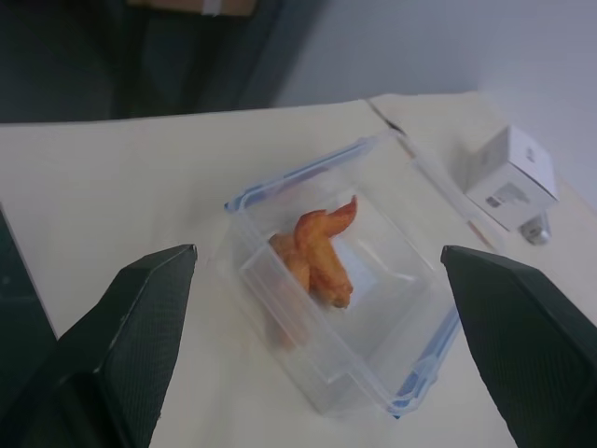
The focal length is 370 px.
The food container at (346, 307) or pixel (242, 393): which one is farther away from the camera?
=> The food container at (346, 307)
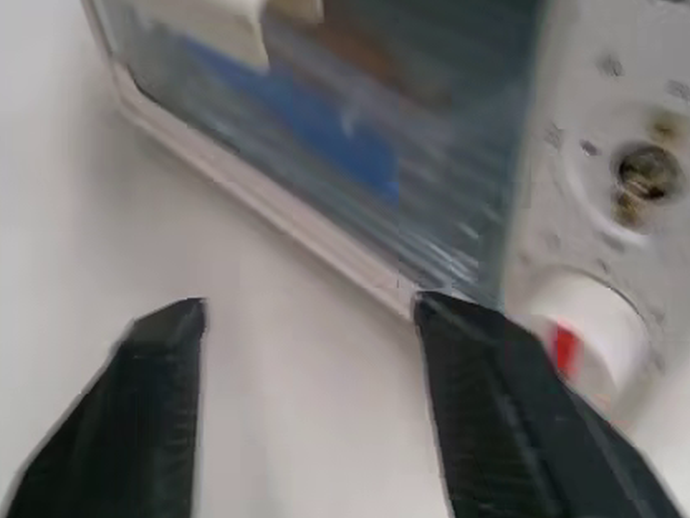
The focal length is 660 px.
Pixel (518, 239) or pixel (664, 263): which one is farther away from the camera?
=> Pixel (518, 239)
